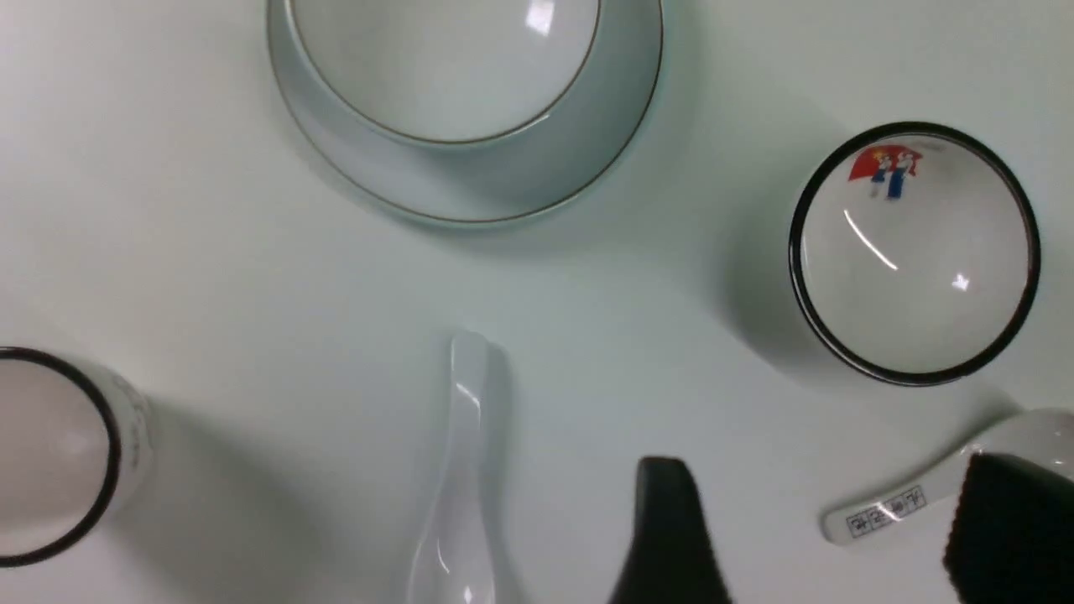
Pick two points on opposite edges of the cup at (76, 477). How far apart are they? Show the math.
Physical size ≈ 6.6 cm
Edge pixels: (76, 358), (76, 542)
Apparent size = 542 - 358 = 184 px
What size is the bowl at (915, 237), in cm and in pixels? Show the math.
Physical size ≈ 11.4 cm
Edge pixels: (915, 122), (915, 385)
Apparent size = 385 - 122 = 263 px
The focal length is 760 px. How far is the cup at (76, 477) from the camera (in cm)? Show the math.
Distance = focal length · physical size / apparent size = 760 · 6.6 / 184 = 27.3 cm
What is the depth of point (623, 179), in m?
0.38
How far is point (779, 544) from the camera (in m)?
0.38
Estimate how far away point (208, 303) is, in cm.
35.4
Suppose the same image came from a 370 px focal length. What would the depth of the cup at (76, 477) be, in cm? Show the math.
Distance = focal length · physical size / apparent size = 370 · 6.6 / 184 = 13.3 cm
